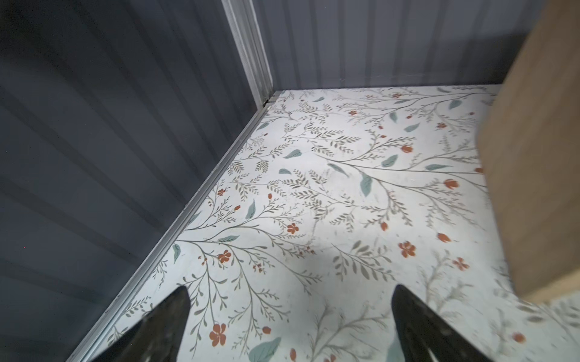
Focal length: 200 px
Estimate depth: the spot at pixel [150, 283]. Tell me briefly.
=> Around 25.1 centimetres.
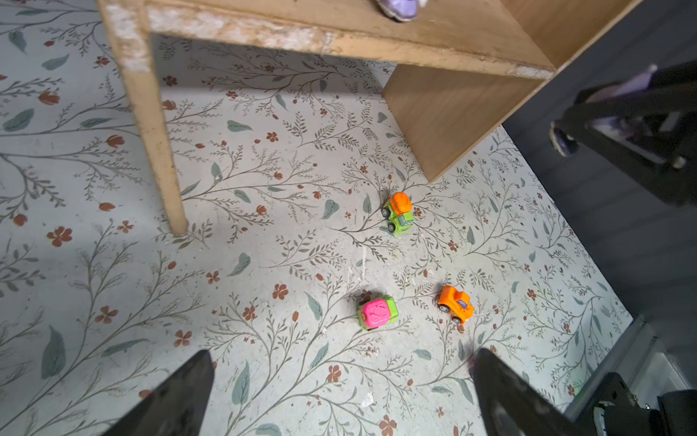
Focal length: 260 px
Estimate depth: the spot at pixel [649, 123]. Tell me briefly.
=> Around 17.2 centimetres.
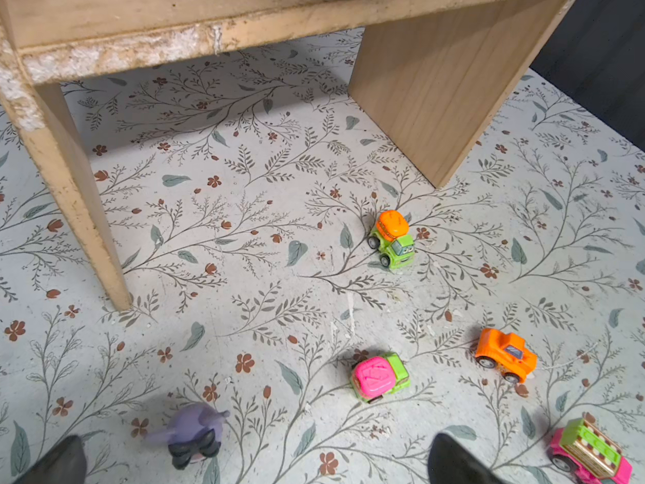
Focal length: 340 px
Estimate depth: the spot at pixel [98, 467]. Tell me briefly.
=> Around 21.8 centimetres.
